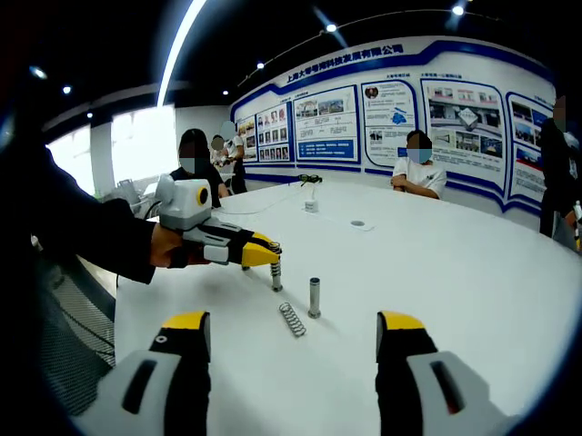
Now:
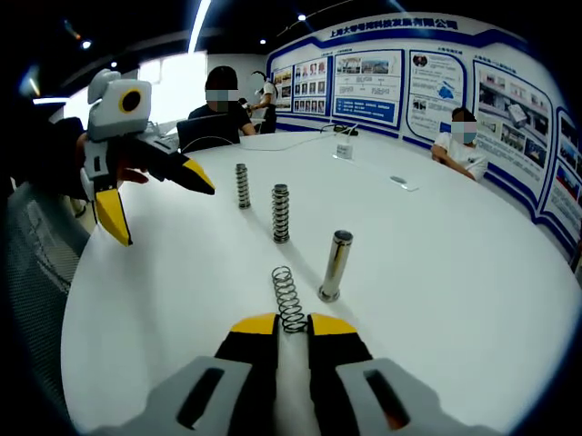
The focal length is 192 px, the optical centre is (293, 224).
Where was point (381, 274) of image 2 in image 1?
[345, 298]
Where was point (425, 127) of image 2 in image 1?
[384, 156]
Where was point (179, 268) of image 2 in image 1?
[215, 316]
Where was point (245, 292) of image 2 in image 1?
[265, 322]
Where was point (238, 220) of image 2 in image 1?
[245, 279]
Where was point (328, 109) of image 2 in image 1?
[292, 154]
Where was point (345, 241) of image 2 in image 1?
[316, 282]
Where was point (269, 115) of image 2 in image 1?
[238, 169]
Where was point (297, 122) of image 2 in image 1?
[265, 170]
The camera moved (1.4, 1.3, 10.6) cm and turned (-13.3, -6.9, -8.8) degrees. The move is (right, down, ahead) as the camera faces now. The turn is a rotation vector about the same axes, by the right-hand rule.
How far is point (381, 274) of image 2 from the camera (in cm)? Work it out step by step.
Same point in image 1: (345, 298)
Lens distortion: too large to triangulate
Depth: about 15.4 cm
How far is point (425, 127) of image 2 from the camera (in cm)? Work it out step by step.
Same point in image 1: (384, 156)
Lens distortion: too large to triangulate
Depth: about 147.0 cm
